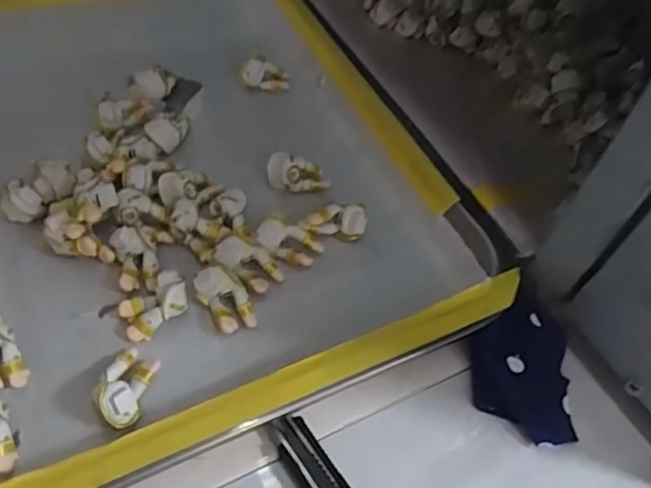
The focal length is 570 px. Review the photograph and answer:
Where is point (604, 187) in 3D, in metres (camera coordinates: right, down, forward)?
(0.103, -0.021, 0.217)

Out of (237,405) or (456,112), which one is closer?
(237,405)

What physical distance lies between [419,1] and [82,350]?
0.971 ft

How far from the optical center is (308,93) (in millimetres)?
357

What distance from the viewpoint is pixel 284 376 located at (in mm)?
218

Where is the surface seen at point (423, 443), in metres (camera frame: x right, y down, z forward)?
(0.039, 0.080, 0.230)

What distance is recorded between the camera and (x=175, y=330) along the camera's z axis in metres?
0.24

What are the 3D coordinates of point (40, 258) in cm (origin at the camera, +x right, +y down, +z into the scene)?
(-13.0, 0.6, 25.5)

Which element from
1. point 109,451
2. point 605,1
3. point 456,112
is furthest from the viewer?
point 605,1

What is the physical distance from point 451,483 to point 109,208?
0.615 ft

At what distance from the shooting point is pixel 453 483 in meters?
0.22

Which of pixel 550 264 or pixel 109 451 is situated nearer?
pixel 109 451

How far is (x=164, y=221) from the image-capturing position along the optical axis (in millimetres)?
268

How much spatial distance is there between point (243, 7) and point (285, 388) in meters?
0.27

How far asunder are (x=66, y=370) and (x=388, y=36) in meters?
0.28

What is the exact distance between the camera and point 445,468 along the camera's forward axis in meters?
0.22

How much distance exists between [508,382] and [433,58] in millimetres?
212

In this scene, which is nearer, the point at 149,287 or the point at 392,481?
the point at 392,481

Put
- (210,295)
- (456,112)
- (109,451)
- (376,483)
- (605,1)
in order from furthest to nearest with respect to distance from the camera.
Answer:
(605,1) > (456,112) > (210,295) > (376,483) > (109,451)

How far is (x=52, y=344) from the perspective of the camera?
0.23 m

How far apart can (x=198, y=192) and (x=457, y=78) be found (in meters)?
0.18

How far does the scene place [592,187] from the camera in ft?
0.73

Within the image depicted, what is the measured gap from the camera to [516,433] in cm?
23.4
